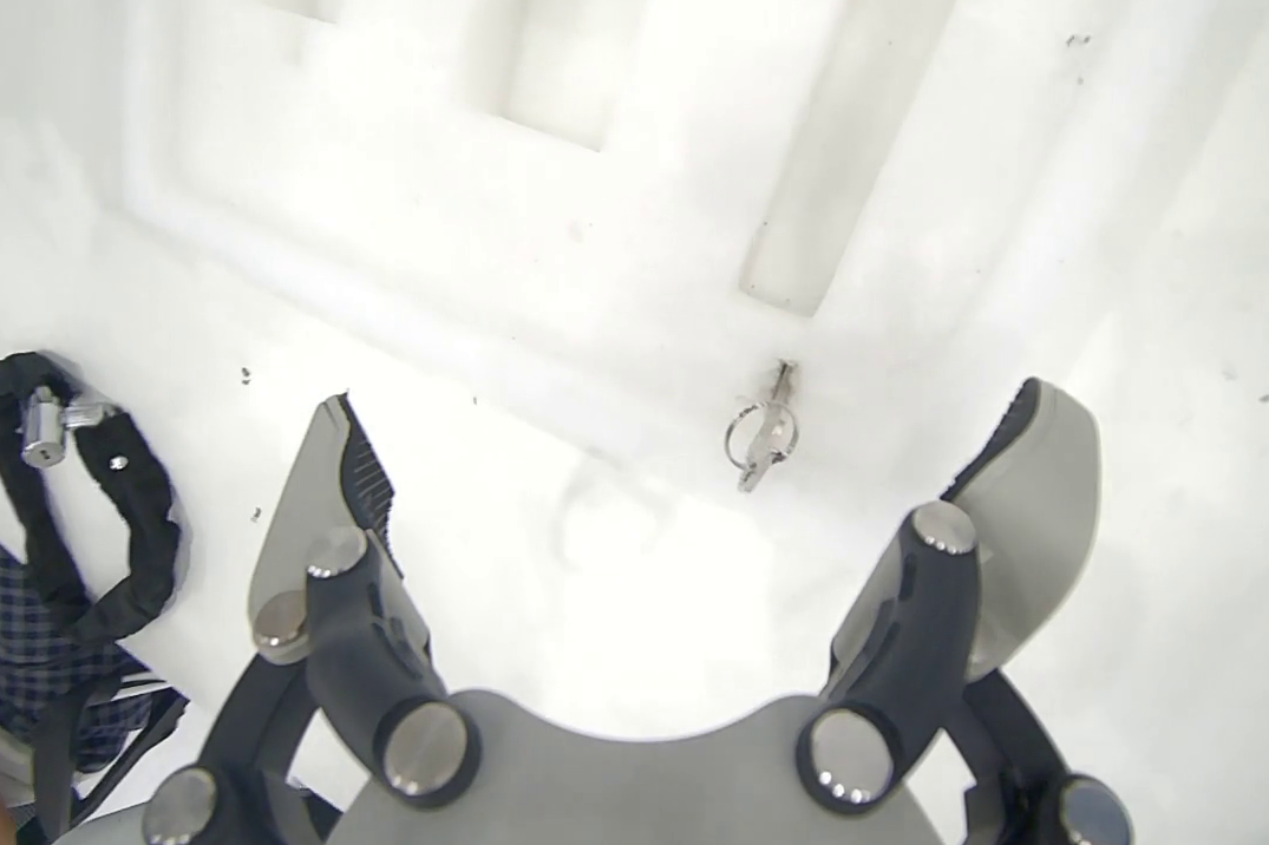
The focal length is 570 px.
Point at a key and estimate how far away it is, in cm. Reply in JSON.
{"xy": [760, 438], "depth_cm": 16.1}
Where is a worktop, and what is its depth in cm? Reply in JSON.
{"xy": [1160, 354], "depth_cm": 14.7}
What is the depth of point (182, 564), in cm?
33.6
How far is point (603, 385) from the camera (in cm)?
16.9
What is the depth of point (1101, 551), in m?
0.167
